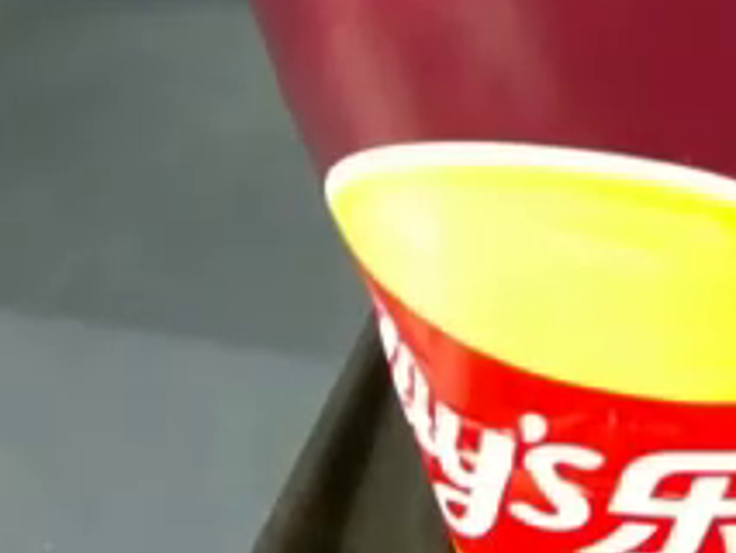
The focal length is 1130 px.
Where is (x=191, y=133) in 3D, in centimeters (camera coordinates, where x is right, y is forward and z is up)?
(-5.3, 37.4, 4.5)

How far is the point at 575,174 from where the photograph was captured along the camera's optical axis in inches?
1.98

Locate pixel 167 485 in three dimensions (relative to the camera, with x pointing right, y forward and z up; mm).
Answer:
(-44, 272, -48)

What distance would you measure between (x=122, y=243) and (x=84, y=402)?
0.192 feet

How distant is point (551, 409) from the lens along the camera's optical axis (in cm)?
6.1

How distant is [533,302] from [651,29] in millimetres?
17

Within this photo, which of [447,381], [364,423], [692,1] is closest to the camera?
[692,1]

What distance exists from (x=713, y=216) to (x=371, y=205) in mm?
18

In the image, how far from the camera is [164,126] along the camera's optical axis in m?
0.38

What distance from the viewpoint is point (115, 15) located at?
433mm

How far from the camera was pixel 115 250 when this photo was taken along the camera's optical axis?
33.6 centimetres

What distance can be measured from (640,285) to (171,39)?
1.247 ft

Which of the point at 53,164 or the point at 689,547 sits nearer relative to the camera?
the point at 689,547

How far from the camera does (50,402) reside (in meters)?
0.30

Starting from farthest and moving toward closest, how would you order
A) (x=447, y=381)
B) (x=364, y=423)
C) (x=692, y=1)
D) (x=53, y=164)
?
(x=53, y=164)
(x=364, y=423)
(x=447, y=381)
(x=692, y=1)

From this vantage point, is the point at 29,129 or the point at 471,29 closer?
the point at 471,29

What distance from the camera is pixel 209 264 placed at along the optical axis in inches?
12.85

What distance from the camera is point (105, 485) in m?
0.28

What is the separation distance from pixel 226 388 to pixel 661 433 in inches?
9.32

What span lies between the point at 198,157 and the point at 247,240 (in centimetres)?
4.5

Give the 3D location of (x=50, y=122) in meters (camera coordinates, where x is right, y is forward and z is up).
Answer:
(-0.099, 0.388, 0.049)

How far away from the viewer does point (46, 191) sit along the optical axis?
36.2 cm
